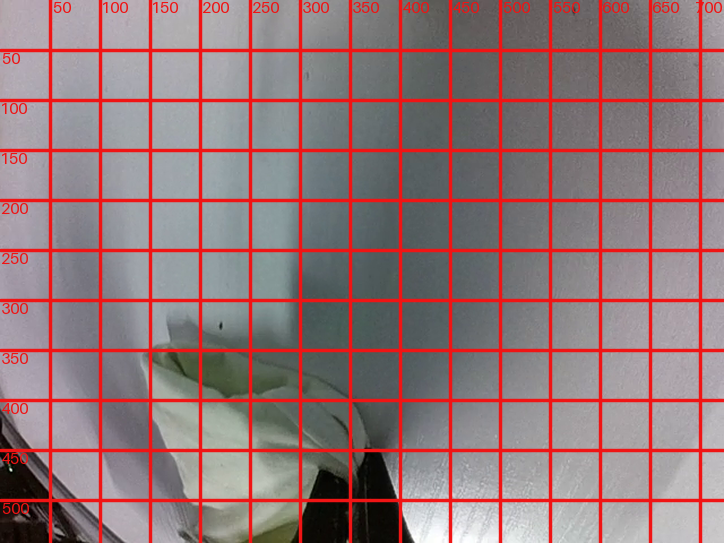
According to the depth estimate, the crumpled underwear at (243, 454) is 11 centimeters from the camera.
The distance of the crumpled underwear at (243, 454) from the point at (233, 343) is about 3 centimeters.
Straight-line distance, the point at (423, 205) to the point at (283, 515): 11 centimeters.
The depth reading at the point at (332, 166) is 8 centimeters.
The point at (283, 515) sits 11 centimeters from the camera.
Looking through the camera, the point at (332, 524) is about 6 centimeters away.
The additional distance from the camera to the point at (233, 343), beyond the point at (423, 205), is 3 centimeters.
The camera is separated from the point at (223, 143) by 9 centimeters.
